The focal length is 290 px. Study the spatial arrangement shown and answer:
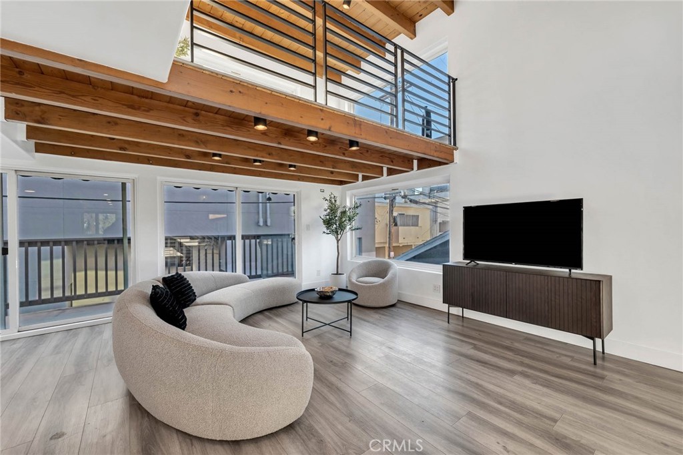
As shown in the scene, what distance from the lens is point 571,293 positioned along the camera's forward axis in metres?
2.77

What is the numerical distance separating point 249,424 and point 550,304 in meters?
2.96

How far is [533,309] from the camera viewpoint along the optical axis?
304 cm

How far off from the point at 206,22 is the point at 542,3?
470 centimetres

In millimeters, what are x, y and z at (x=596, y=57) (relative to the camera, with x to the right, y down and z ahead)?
(2648, -1762, 2975)

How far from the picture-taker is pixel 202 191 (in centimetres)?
508

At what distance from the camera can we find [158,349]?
5.85 feet

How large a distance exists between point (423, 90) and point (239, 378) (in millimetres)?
3827

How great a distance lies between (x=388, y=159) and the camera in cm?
425

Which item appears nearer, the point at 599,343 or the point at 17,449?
the point at 17,449

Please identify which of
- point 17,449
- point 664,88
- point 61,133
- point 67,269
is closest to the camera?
point 17,449

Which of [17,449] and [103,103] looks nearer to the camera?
[17,449]

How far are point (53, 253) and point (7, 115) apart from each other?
231cm

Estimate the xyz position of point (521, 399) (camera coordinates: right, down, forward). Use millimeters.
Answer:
(1341, 1286, 2139)

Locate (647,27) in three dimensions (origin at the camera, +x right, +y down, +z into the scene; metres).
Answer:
(2.88, -1.88, 2.69)

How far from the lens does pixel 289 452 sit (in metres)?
1.67

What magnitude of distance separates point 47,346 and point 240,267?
8.64ft

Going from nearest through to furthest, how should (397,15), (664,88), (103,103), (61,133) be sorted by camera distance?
(103,103) → (664,88) → (61,133) → (397,15)

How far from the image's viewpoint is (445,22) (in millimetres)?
4441

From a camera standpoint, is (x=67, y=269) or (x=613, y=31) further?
(x=67, y=269)

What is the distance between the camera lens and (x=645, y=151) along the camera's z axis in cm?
269

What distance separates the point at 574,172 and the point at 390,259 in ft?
10.6

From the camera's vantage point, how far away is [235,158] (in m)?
4.31
